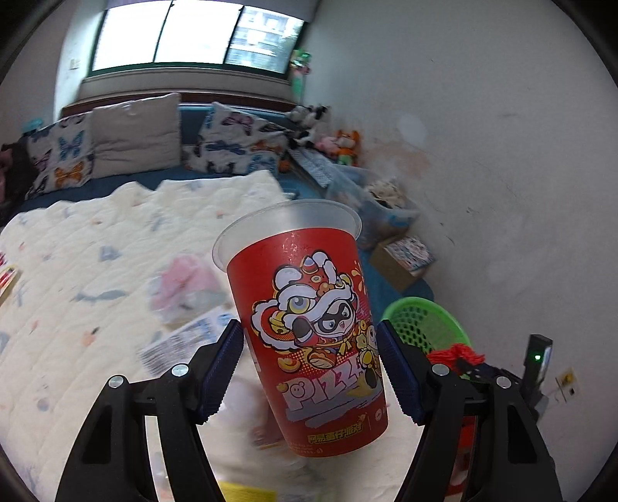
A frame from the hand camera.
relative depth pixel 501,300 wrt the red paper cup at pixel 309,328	648 mm
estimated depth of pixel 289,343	93 mm
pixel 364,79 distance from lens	1164 mm
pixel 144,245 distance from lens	336 mm
